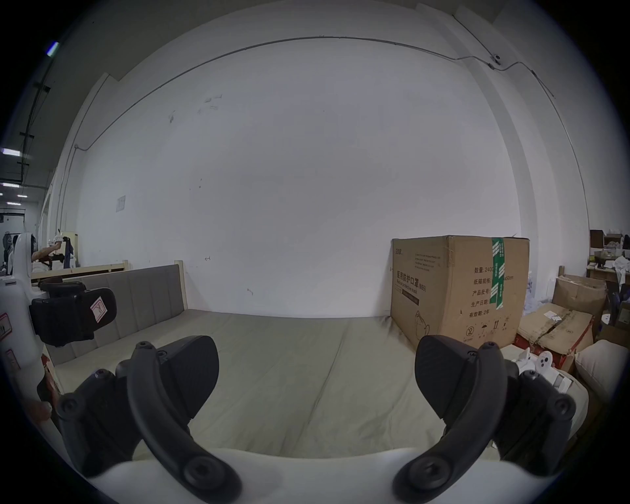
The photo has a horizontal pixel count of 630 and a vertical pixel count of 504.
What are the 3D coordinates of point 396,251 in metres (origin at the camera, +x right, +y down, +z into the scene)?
(0.491, -0.002, 1.051)

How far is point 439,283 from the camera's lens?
22.05 inches

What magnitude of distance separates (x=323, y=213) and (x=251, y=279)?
2.099ft

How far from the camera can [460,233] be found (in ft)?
3.534

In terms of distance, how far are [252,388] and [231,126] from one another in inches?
65.44

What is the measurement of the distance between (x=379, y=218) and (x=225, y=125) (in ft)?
4.566

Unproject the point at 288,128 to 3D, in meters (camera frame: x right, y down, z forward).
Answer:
(-0.191, -0.891, 1.140)

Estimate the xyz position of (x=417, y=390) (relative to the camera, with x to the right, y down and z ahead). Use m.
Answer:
(0.325, 0.440, 0.425)

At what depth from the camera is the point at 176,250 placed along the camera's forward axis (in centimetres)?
123.0

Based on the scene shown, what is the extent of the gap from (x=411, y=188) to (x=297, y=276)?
3.150 feet

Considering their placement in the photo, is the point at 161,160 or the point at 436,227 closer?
the point at 436,227

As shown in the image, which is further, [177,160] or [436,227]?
[177,160]

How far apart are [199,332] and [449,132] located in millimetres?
2238

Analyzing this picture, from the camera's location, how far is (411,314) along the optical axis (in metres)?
0.792

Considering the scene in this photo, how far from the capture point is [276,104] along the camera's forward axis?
1138 millimetres

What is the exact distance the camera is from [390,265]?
112.9 cm

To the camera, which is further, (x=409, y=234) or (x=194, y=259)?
(x=194, y=259)

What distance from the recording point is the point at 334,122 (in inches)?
43.88

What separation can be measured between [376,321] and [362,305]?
152 mm

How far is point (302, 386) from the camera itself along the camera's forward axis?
51.2 centimetres

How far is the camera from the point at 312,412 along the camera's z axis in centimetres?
39.2
